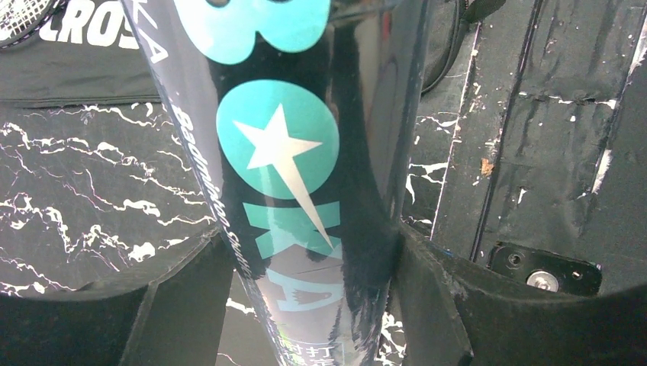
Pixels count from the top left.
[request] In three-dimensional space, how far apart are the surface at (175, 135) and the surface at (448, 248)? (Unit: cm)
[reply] 28 cm.
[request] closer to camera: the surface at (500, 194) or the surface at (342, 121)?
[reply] The surface at (342, 121).
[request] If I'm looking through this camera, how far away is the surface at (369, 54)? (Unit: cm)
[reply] 6 cm.
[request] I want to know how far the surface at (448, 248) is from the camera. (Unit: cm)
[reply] 27 cm.
